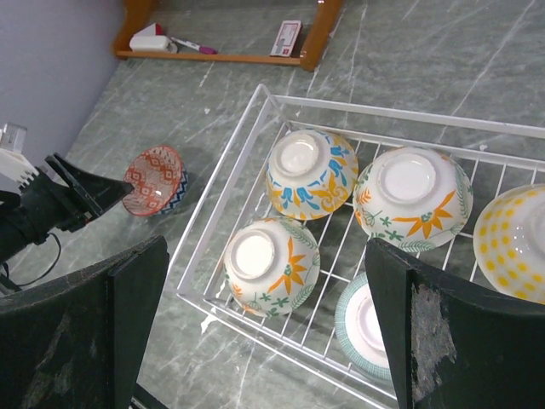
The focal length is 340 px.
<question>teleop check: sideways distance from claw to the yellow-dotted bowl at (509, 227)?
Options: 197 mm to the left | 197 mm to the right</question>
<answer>197 mm to the right</answer>
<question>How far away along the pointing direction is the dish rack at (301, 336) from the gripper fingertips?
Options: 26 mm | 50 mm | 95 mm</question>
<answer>50 mm</answer>
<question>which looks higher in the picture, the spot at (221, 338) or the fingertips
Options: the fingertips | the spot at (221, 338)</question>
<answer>the fingertips</answer>
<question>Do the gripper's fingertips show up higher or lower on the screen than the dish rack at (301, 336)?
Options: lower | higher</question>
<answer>higher</answer>
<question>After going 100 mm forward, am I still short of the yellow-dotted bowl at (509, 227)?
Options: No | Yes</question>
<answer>No</answer>
